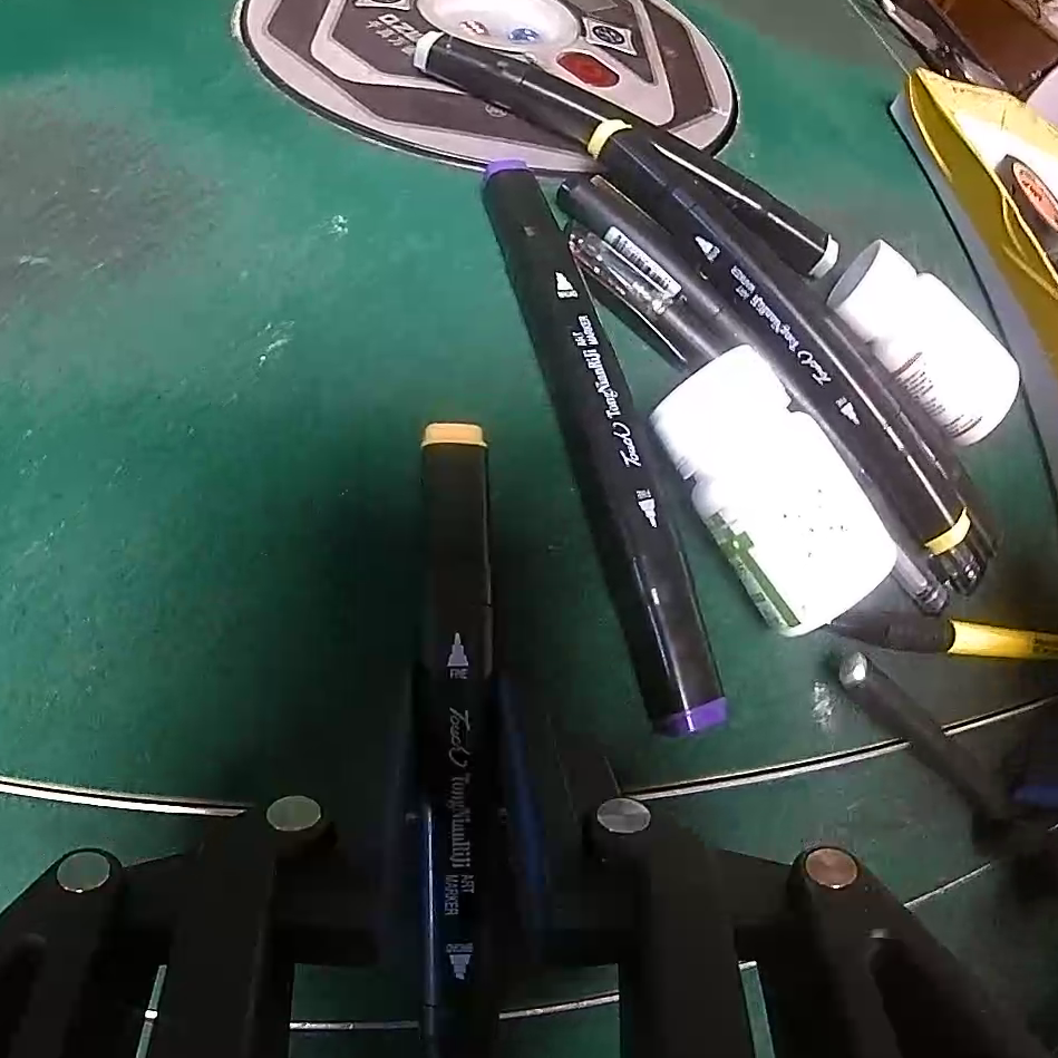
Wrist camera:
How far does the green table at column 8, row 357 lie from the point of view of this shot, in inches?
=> Close to 5.6 in.
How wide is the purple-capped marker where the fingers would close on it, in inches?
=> About 0.7 in.
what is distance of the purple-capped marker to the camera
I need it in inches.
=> It's roughly 5.6 in from the lens.
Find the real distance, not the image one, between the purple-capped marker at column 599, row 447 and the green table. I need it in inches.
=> 5.6 in or so.
